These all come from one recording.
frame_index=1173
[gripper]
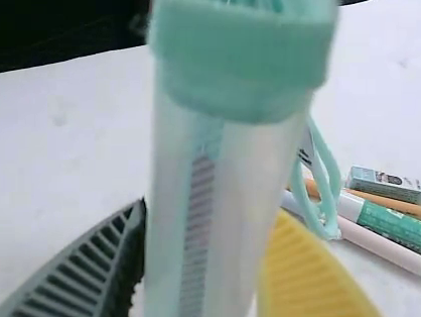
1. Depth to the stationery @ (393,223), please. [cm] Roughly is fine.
Roughly 30 cm.
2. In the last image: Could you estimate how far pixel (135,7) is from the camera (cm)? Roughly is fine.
Roughly 69 cm.
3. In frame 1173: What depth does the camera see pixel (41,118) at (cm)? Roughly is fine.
Roughly 38 cm.
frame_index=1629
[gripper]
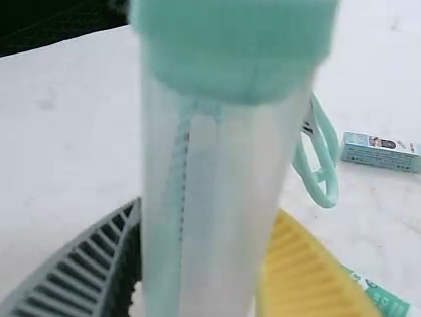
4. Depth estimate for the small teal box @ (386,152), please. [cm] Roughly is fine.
Roughly 32 cm.
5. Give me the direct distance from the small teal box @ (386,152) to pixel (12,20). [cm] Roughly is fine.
Roughly 51 cm.
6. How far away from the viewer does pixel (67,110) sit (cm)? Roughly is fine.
Roughly 37 cm.
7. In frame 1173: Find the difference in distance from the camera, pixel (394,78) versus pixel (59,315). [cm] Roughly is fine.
Roughly 38 cm.
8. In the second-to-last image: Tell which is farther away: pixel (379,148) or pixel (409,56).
Pixel (409,56).
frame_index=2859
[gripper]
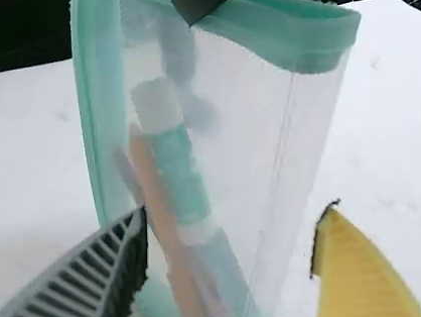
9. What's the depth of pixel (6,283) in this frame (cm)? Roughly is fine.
Roughly 29 cm.
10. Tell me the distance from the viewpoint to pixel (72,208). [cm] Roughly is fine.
Roughly 35 cm.
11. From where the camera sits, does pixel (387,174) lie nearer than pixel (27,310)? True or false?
False.
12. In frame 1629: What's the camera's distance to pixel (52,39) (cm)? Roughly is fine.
Roughly 62 cm.
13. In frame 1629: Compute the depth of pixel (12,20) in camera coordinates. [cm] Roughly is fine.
Roughly 59 cm.
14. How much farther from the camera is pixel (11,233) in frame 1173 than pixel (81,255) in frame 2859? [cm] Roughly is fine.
18 cm.
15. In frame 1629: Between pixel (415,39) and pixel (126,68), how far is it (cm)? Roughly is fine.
Roughly 28 cm.
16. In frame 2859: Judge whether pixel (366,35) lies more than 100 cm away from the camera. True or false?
False.
